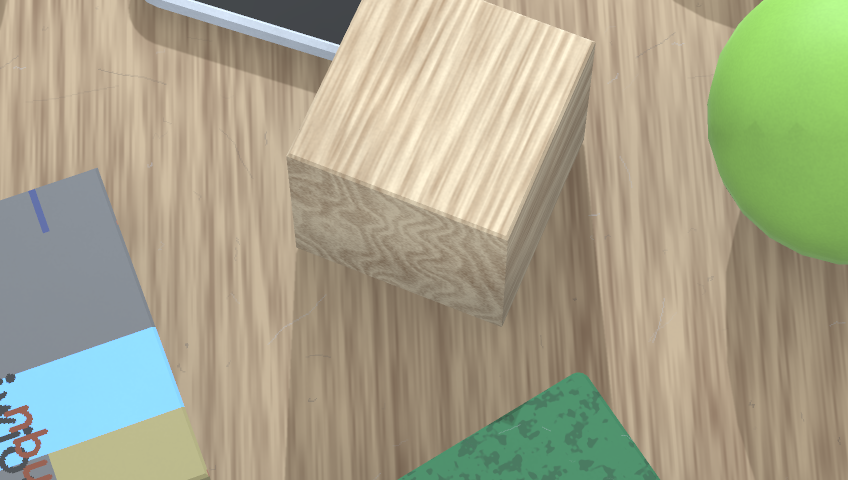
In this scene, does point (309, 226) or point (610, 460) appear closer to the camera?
point (610, 460)

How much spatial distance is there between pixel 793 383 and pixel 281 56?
0.528ft

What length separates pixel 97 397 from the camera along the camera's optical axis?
670mm

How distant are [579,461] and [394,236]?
7.4 centimetres

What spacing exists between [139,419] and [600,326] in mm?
123

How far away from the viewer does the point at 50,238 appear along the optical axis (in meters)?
0.69

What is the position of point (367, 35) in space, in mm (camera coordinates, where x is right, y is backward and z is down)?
(-14, -678, -50)

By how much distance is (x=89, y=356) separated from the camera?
0.67 metres

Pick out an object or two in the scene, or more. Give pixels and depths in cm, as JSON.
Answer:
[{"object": "cube", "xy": [440, 148], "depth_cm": 66.6}]

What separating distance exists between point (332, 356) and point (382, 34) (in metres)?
0.09

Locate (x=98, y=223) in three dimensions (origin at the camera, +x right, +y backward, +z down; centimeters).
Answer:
(-8.1, -68.8, -0.4)

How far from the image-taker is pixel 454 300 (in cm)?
70.5

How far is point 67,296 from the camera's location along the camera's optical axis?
0.68 m

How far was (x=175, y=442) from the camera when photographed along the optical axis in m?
0.67

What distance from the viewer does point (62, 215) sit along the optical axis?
68.9 cm

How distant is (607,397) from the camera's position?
2.303ft
